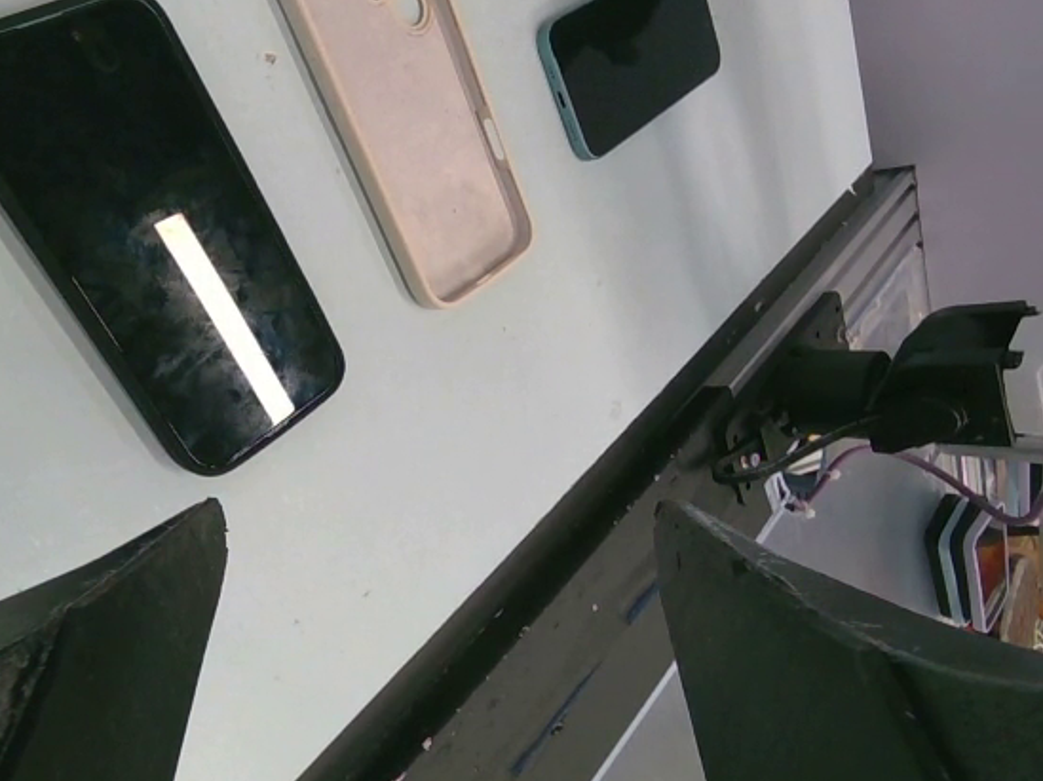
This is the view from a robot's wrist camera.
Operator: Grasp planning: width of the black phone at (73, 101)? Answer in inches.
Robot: 3.0 in
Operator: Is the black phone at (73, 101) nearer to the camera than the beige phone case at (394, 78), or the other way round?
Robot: the black phone
